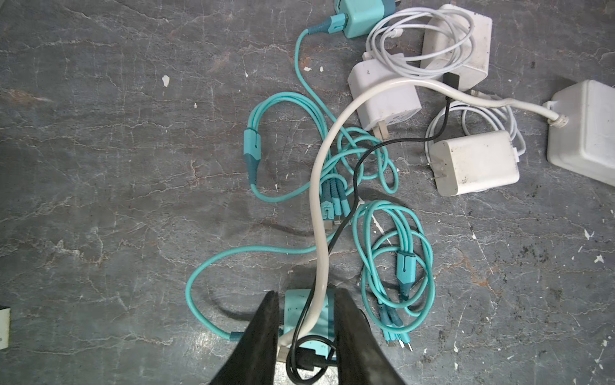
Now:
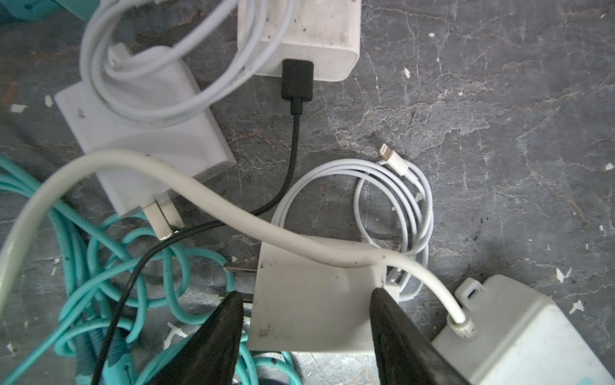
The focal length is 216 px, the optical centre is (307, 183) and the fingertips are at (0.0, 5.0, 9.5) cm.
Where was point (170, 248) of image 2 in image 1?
[382, 148]
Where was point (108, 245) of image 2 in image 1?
[348, 137]
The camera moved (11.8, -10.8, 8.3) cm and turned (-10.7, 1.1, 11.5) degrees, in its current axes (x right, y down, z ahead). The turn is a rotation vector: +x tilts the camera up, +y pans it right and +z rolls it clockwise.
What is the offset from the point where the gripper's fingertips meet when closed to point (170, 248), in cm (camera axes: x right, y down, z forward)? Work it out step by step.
In image 1: (382, 148)
Lens distortion: small
Without the rotation = (382, 148) rotated by (10.7, -1.1, -11.5) degrees = (368, 90)
Shift in x = 368 - 170 = 198 px
Pixels from centre = 368 - 307 = 61 px
Depth = (focal length * move right - pixels from centre * move ahead) / shift = (216 * 11.8 - 61 * 8.3) / 198 = (2548.8 - 506.3) / 198 = 2042.5 / 198 = 10.3 cm
Right of the camera ≈ -6.6 cm
Down from the camera ≈ 2.9 cm
Offset = (right, down, depth) - fingertips = (-6.6, 2.9, 10.3) - (0.0, 5.0, 9.5) = (-6.6, -2.1, 0.8) cm
Between the fingers? no
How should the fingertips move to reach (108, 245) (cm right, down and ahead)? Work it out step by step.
In image 1: (348, 137)
Lens distortion: small
Without the rotation = (348, 137) rotated by (10.7, -1.1, -11.5) degrees = (331, 86)
Shift in x = 331 - 108 = 223 px
Pixels from centre = 331 - 307 = 24 px
Depth = (focal length * move right - pixels from centre * move ahead) / shift = (216 * 11.8 - 24 * 8.3) / 223 = (2548.8 - 199.2) / 223 = 2349.6 / 223 = 10.5 cm
Right of the camera ≈ -9.7 cm
Down from the camera ≈ 2.8 cm
Offset = (right, down, depth) - fingertips = (-9.7, 2.8, 10.5) - (0.0, 5.0, 9.5) = (-9.7, -2.2, 1.0) cm
Between the fingers? no
